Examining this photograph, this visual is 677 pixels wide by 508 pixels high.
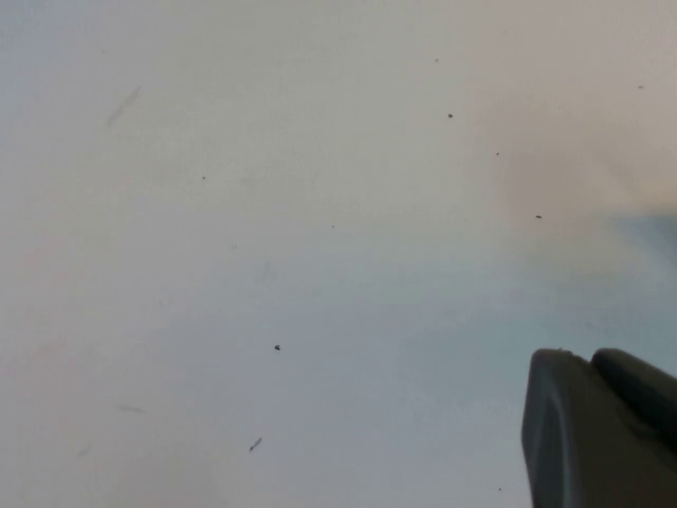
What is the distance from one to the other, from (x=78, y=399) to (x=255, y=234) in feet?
0.39

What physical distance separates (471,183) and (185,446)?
0.685ft

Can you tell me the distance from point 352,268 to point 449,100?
0.17m

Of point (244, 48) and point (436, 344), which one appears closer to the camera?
point (436, 344)

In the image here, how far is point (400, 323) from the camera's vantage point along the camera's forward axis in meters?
0.29

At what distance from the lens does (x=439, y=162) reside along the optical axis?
378mm

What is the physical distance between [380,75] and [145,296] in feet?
0.77

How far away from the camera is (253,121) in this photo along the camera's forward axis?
414mm

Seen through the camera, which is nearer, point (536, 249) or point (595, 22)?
point (536, 249)

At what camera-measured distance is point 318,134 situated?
405 mm

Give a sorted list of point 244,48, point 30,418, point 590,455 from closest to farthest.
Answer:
point 590,455 < point 30,418 < point 244,48

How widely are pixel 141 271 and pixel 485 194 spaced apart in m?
0.19

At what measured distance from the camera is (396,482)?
9.38 inches

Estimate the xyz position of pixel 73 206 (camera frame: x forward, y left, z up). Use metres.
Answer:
(0.365, 0.148, 0.032)

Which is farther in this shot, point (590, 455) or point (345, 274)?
point (345, 274)

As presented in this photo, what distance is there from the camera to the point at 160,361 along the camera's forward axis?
28.9cm

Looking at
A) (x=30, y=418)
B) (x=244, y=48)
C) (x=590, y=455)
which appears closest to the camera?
(x=590, y=455)

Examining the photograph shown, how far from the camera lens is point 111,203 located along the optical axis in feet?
1.20

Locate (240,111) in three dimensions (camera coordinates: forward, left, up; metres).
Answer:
(0.421, 0.062, 0.099)

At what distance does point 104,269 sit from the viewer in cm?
33.3

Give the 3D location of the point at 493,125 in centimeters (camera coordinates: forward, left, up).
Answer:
(40.0, -9.9, 8.6)

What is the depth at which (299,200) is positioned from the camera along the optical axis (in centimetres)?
36.2

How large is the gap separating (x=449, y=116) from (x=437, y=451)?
9.35 inches
